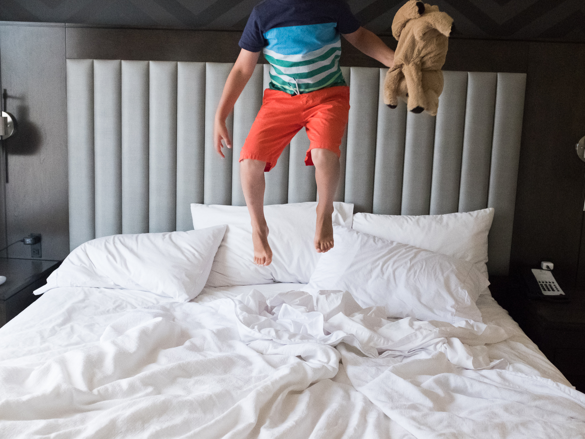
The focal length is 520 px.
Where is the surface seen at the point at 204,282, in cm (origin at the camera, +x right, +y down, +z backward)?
(-42, 30, -244)

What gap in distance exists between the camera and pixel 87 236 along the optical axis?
282 centimetres

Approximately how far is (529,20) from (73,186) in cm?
257

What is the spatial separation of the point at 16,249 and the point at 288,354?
194 cm

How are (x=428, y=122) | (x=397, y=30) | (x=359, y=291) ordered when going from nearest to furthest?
(x=397, y=30), (x=359, y=291), (x=428, y=122)

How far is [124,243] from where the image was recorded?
2481 millimetres

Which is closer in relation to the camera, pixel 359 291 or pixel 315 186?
pixel 359 291

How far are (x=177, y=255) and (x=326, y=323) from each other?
2.84 ft

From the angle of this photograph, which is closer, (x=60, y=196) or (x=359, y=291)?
(x=359, y=291)

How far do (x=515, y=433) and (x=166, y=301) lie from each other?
58.7 inches

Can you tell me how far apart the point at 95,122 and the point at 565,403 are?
244cm

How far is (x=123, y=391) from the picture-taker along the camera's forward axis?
1.49 m

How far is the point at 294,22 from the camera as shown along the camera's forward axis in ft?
4.18

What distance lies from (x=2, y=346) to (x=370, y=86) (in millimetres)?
1995

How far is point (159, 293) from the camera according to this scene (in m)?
2.33

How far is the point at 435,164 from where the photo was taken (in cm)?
272

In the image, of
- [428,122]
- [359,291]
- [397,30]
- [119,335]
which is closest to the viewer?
[397,30]

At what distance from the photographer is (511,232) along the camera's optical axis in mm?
2757

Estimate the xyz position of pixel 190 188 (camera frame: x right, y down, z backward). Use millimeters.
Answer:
(-547, -164, -2763)

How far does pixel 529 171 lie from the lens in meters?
2.77

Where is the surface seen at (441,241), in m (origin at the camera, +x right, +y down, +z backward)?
(0.73, 0.11, -2.53)

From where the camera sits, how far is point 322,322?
189 centimetres
